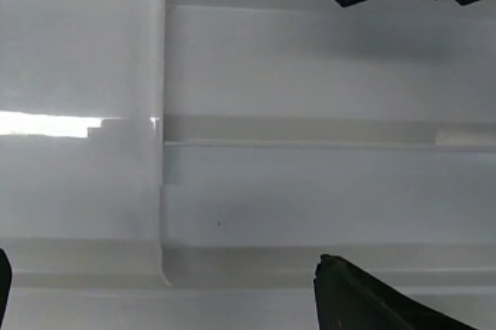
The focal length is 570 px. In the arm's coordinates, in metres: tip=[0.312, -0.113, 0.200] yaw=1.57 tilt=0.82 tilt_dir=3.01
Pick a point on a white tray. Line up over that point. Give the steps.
White tray: pixel (171, 116)
Going straight down, the gripper lands at: (126, 208)
Offset right in the picture ≈ 0.026 m
Offset up in the picture ≈ 0.054 m
Picture right, in the arm's axes = (cos(yaw), sin(yaw)) = (cos(1.57), sin(1.57)) = (0.001, 1.000)
Picture up, in the arm's axes = (-sin(yaw), cos(yaw)) = (-1.000, 0.001)
Move = offset right × picture right + offset up × picture up = 0.026 × (0.001, 1.000) + 0.054 × (-1.000, 0.001) = (-0.054, 0.026) m
Target = tip + move = (0.312, -0.113) + (-0.054, 0.026) = (0.258, -0.087) m
Length of the move = √((-0.054)² + 0.026²) = 0.060 m
Already lined up (within 0.02 m)? 0.060 ≥ 0.02, so no
